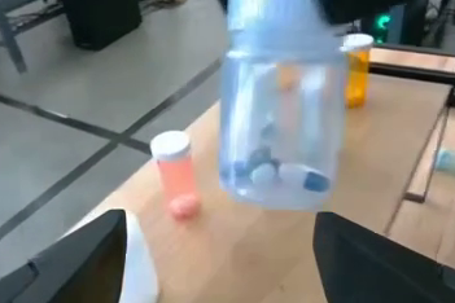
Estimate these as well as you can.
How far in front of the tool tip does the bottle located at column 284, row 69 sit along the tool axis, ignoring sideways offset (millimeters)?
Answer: approx. 17 millimeters
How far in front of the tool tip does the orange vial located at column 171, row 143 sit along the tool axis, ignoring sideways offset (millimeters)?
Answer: approx. 168 millimeters
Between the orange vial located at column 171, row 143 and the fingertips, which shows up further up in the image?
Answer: the orange vial located at column 171, row 143
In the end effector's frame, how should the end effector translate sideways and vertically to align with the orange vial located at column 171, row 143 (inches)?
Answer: left: 0.9 inches, down: 1.2 inches
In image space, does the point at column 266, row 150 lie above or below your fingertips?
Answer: above
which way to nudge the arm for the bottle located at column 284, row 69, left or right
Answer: right
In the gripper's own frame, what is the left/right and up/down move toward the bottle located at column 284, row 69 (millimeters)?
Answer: right: 15 millimeters, up: 40 millimeters
